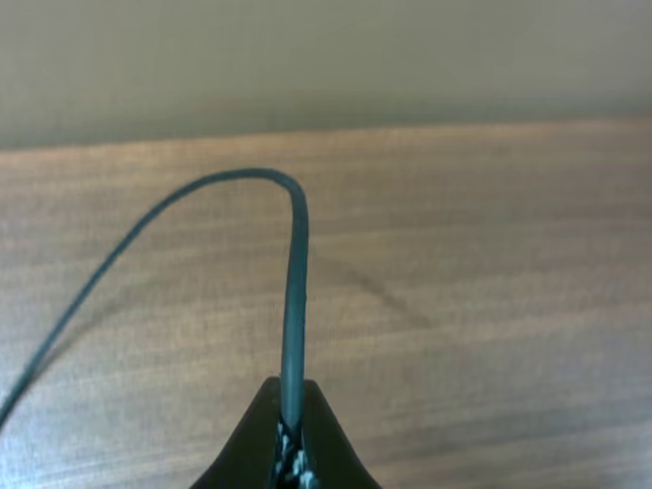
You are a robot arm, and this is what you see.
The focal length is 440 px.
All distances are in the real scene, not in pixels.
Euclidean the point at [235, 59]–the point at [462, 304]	21 cm
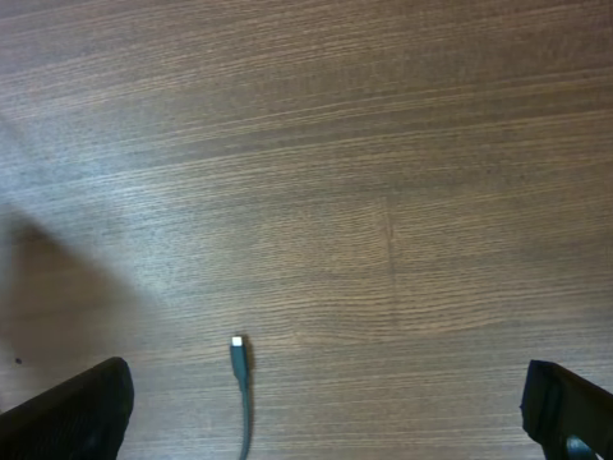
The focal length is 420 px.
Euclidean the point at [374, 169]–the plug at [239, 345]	16 cm
